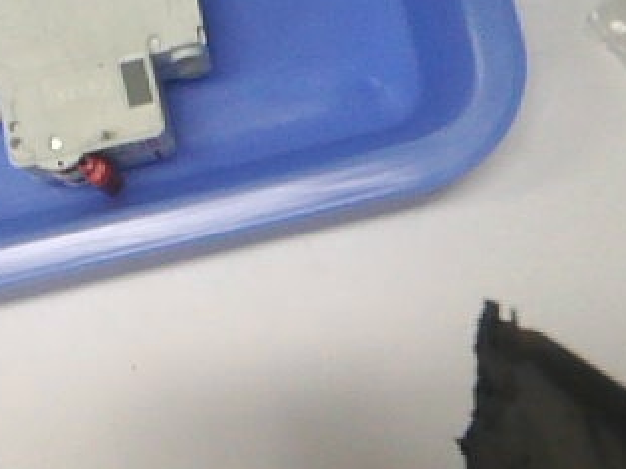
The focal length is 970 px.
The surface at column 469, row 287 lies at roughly 30.0 centimetres from the camera.
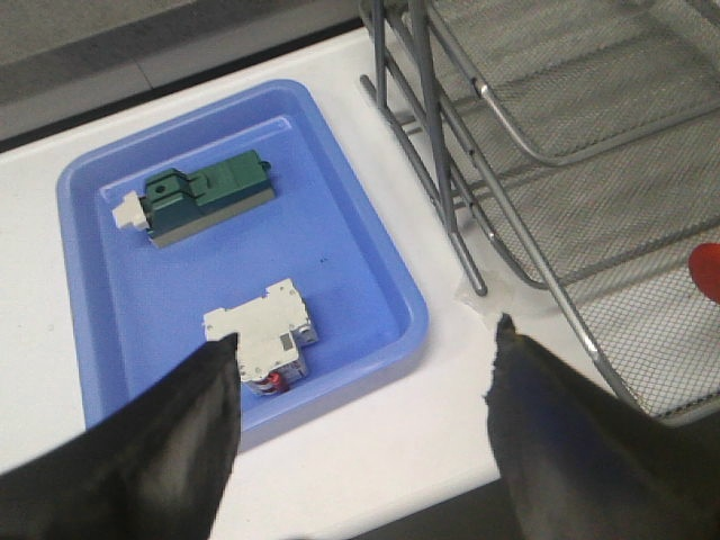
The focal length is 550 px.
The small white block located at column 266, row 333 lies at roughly 40.6 centimetres from the camera.
